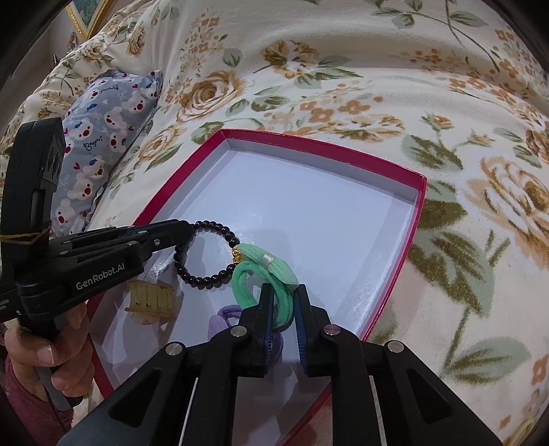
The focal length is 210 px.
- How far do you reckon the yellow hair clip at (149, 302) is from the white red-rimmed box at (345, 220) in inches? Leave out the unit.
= 6.1
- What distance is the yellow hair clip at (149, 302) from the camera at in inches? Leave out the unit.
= 5.1
